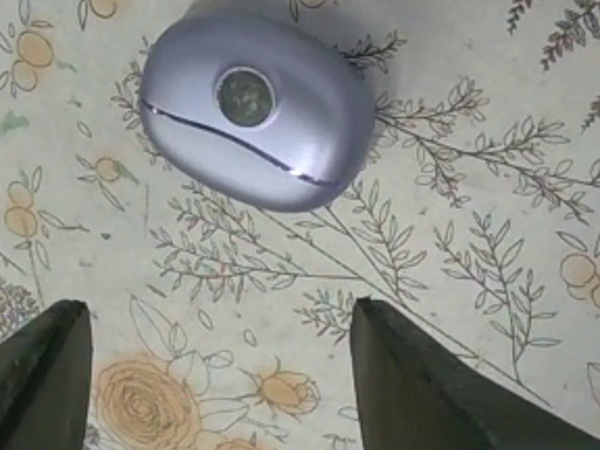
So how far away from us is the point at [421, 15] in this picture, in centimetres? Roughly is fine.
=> 23
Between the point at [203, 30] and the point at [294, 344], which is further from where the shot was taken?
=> point at [294, 344]
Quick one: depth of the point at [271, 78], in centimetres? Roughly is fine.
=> 22
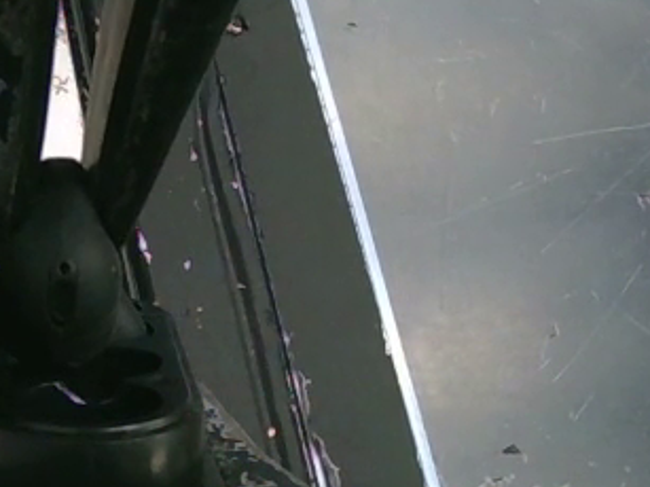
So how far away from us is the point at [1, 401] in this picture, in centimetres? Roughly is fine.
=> 9
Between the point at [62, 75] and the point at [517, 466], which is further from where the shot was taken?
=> point at [517, 466]
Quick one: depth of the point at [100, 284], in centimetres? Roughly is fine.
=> 9
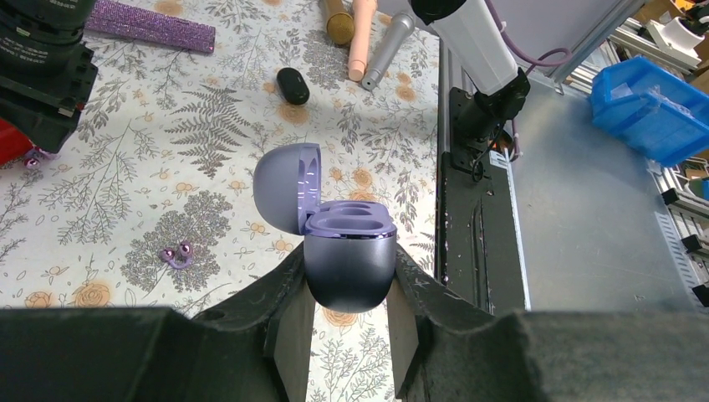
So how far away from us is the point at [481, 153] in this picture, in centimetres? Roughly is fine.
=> 60
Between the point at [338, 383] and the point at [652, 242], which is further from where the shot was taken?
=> point at [652, 242]
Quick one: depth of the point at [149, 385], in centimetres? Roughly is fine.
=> 3
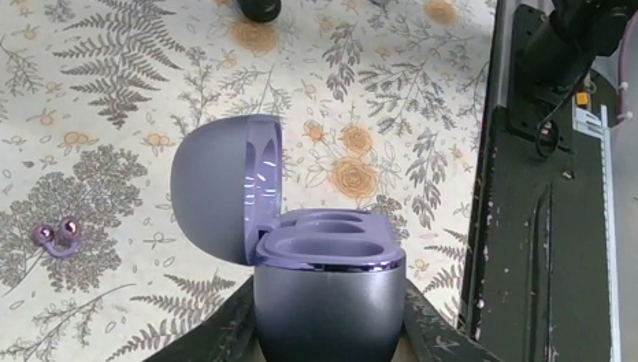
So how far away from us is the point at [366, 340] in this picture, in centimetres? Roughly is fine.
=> 10
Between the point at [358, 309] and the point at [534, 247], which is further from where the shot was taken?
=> point at [534, 247]
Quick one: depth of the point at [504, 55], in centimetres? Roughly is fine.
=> 64
